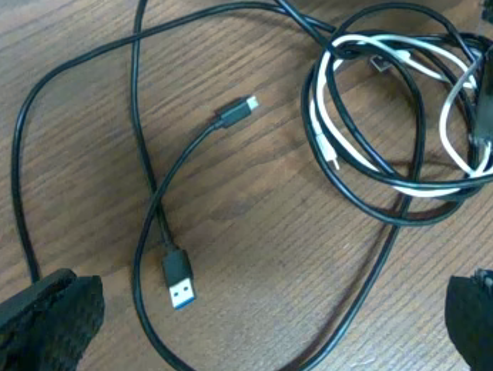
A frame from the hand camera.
How far from the camera would you say the plug near column 177, row 264 is (m)? Roughly is fine. Answer: 0.26 m
My fingers vs the plug near column 177, row 264: how far apart, left to right (m)? Roughly is fine. Answer: left: 0.05 m
